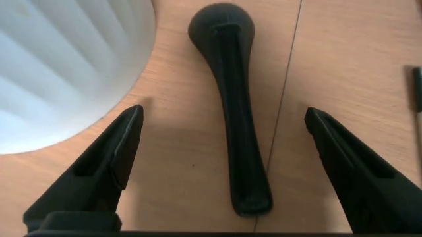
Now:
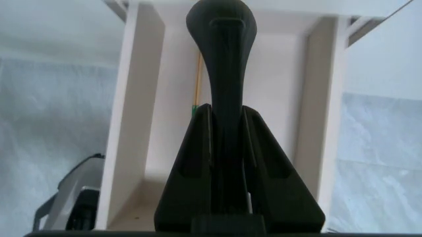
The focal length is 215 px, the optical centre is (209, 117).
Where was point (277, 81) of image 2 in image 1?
out of view
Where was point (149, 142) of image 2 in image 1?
out of view
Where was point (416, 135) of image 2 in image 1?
out of view
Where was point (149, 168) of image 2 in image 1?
out of view
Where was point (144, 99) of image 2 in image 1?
out of view
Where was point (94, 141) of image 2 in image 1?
out of view
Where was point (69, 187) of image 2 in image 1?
out of view
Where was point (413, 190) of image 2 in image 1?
out of view
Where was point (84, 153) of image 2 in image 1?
out of view
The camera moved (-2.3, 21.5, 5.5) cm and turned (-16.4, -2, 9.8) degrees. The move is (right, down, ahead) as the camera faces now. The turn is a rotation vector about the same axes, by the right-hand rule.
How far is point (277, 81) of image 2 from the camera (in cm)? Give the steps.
Same point in image 1: out of view, so can't triangulate
Estimated depth ≈ 45.5 cm
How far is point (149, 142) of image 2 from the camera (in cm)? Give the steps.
Same point in image 1: out of view, so can't triangulate
Estimated depth ≈ 47.7 cm
